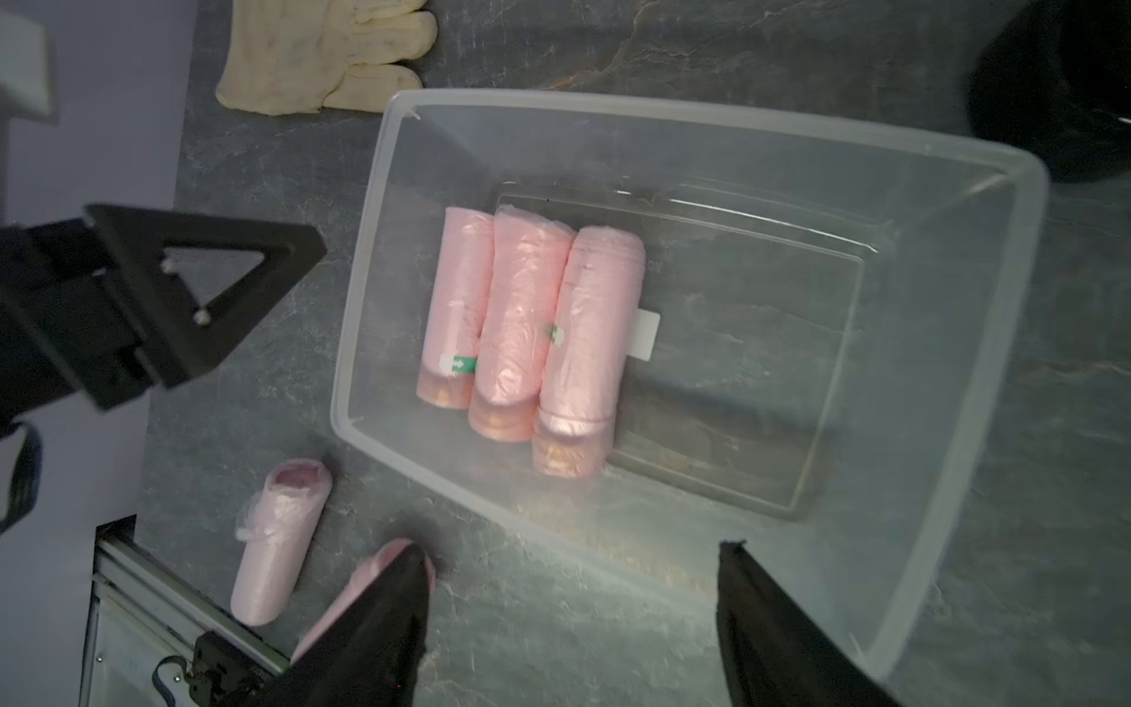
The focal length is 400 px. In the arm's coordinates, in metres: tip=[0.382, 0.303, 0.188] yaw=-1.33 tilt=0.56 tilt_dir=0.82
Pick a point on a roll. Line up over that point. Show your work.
Roll: at (598, 298)
Where the gripper would land: (655, 429)
Gap right in the image ≈ -0.025 m
Gap up in the image ≈ 0.075 m
Image right, in the arm's axes = (cos(yaw), sin(yaw)) = (cos(-1.33), sin(-1.33)) = (0.238, -0.971)
Image up, in the arm's axes = (-sin(yaw), cos(yaw)) = (0.971, 0.238)
Move = gap right × image right + gap up × image up = -0.025 × (0.238, -0.971) + 0.075 × (0.971, 0.238) = (0.067, 0.042) m
Target = tip + move = (0.382, 0.303) + (0.067, 0.042) = (0.449, 0.345) m
Length of the move = √(0.067² + 0.042²) = 0.079 m
Lined up already (within 0.02 m)? 0.079 ≥ 0.02, so no
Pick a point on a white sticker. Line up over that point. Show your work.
White sticker: at (645, 322)
Where the gripper would land: (655, 429)
Gap right in the image ≈ -0.007 m
Gap up in the image ≈ 0.065 m
Image right, in the arm's axes = (cos(yaw), sin(yaw)) = (cos(-1.33), sin(-1.33)) = (0.238, -0.971)
Image up, in the arm's axes = (-sin(yaw), cos(yaw)) = (0.971, 0.238)
Move = gap right × image right + gap up × image up = -0.007 × (0.238, -0.971) + 0.065 × (0.971, 0.238) = (0.061, 0.022) m
Target = tip + move = (0.382, 0.303) + (0.061, 0.022) = (0.443, 0.325) m
Length of the move = √(0.061² + 0.022²) = 0.065 m
Lined up already (within 0.02 m)? 0.065 ≥ 0.02, so no
